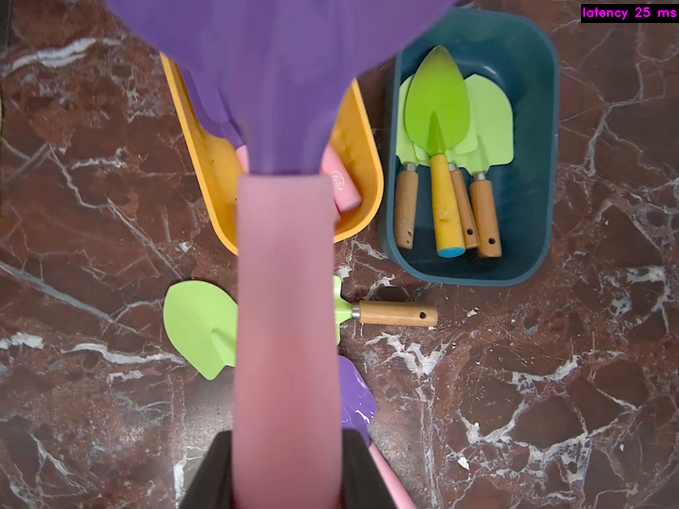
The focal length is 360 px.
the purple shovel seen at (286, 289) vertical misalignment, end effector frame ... 51 millimeters up
